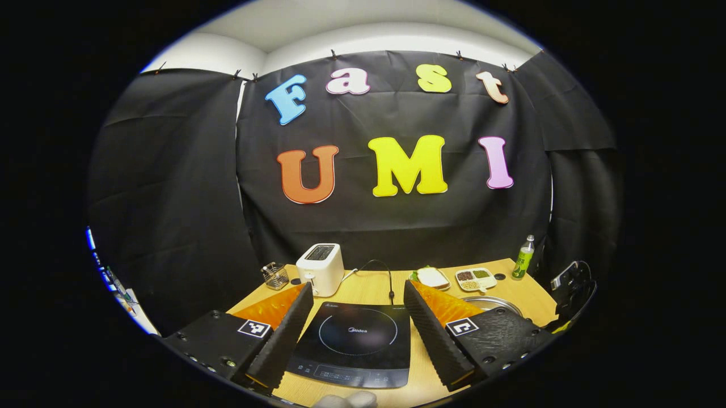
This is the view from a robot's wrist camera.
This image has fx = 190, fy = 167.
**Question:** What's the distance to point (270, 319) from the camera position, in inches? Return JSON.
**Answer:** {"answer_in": 3.1}

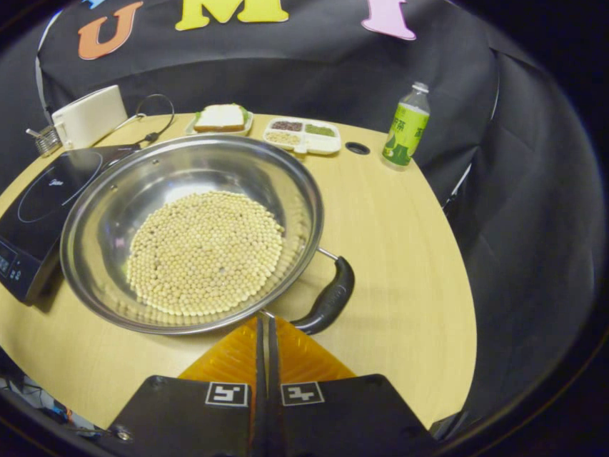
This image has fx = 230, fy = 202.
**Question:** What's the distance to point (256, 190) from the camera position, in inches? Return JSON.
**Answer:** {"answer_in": 10.6}

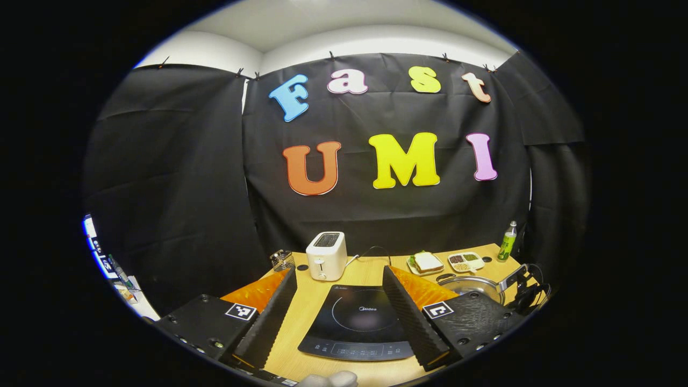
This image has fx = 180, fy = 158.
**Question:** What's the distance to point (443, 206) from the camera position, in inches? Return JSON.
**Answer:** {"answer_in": 30.1}

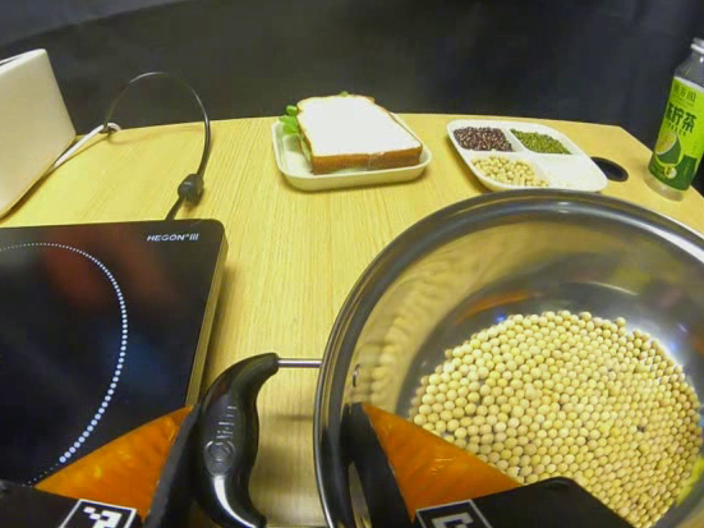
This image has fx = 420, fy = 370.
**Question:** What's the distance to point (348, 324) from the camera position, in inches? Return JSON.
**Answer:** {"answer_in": 6.2}

